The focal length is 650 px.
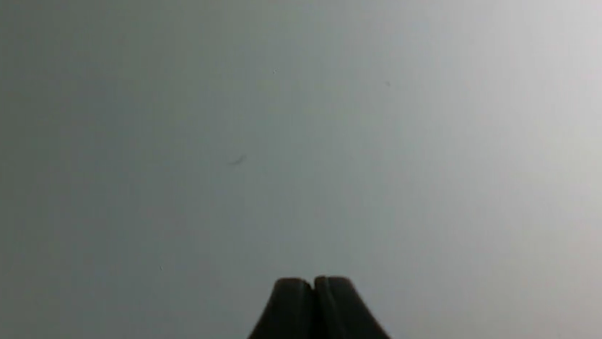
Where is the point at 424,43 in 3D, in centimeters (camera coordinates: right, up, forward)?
(5.9, 6.0, 31.1)

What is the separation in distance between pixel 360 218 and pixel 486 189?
6.2cm

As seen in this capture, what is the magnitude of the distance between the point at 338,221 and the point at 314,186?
0.064 feet

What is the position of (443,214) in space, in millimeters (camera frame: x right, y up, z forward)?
(66, -21, 306)

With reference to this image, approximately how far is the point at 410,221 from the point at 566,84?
0.336 feet

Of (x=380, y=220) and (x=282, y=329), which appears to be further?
(x=380, y=220)

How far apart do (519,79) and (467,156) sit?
46mm

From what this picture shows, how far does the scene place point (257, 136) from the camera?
0.978 ft

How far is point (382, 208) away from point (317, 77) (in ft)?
0.222

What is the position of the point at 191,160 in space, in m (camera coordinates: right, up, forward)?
(-0.049, 0.004, 0.294)

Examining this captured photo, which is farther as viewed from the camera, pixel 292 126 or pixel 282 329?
pixel 292 126

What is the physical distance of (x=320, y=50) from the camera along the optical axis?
0.305 metres

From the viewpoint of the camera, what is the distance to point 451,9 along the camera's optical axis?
31.5 centimetres

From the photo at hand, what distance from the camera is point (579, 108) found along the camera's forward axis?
0.318 m

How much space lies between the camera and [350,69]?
30.6 centimetres

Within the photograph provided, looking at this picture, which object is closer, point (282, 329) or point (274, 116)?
point (282, 329)

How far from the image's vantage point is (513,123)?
0.314m

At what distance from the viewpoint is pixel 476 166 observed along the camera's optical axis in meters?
0.310

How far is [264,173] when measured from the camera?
0.975ft

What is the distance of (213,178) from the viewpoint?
0.967 ft

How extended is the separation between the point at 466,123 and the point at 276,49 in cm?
9.6
